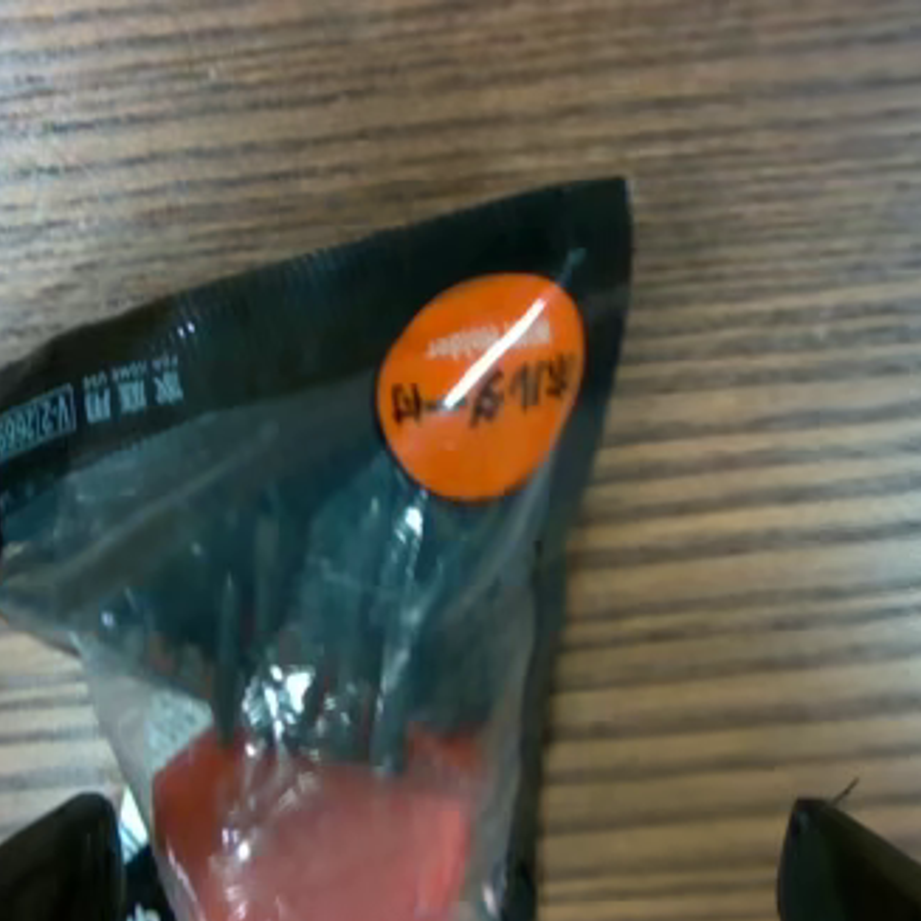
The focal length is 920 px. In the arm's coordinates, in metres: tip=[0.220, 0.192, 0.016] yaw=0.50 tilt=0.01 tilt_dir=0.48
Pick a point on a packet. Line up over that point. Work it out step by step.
Packet: pixel (254, 488)
Where the gripper would land: (448, 818)
Offset right in the image ≈ -0.018 m
Offset up in the image ≈ 0.038 m
Image right, in the arm's axes = (cos(yaw), sin(yaw)) = (cos(0.50), sin(0.50)) = (0.878, 0.479)
Image up, in the arm's axes = (-sin(yaw), cos(yaw)) = (-0.479, 0.878)
Move = offset right × image right + offset up × image up = -0.018 × (0.878, 0.479) + 0.038 × (-0.479, 0.878) = (-0.034, 0.025) m
Goal = tip + move = (0.220, 0.192) + (-0.034, 0.025) = (0.186, 0.217) m
Distance to move = √((-0.034)² + 0.025²) = 0.042 m
Lined up before moving (within 0.02 m)? 0.042 ≥ 0.02, so no
